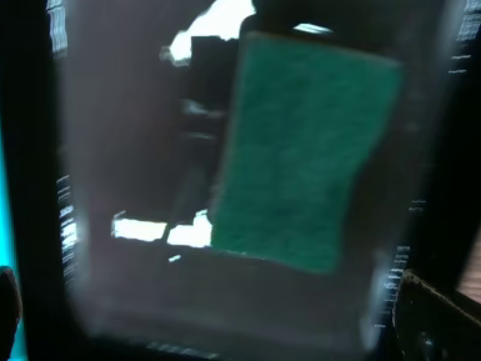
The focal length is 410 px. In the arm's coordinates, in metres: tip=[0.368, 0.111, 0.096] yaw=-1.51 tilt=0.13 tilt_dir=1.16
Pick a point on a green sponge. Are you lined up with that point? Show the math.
Green sponge: at (317, 89)
Spot straight below the gripper: (232, 140)
Offset right in the image ≈ 0.037 m
Offset up in the image ≈ 0.026 m
Image right, in the arm's axes = (cos(yaw), sin(yaw)) = (cos(-1.51), sin(-1.51)) = (0.061, -0.998)
Image up, in the arm's axes = (-sin(yaw), cos(yaw)) = (0.998, 0.061)
Move = offset right × image right + offset up × image up = 0.037 × (0.061, -0.998) + 0.026 × (0.998, 0.061) = (0.028, -0.035) m
Goal = tip + move = (0.368, 0.111) + (0.028, -0.035) = (0.396, 0.076) m
Distance to move = √(0.028² + (-0.035)²) = 0.045 m
Lined up (within 0.02 m)? 0.045 ≥ 0.02, so no
